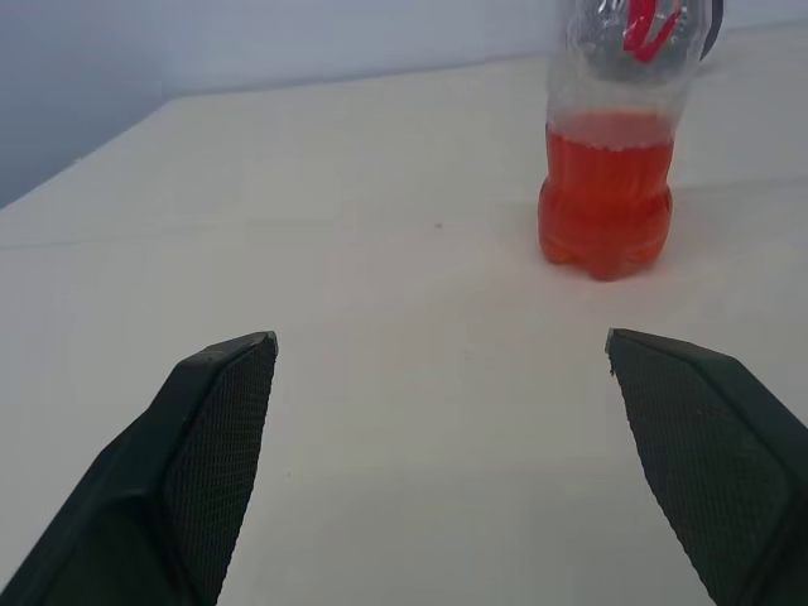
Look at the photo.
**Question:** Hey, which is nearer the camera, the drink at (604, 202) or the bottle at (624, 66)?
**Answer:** The bottle, I think.

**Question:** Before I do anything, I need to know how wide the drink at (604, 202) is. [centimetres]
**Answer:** Close to 5.5 centimetres.

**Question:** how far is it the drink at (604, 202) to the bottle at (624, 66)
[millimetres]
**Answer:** approx 54 millimetres

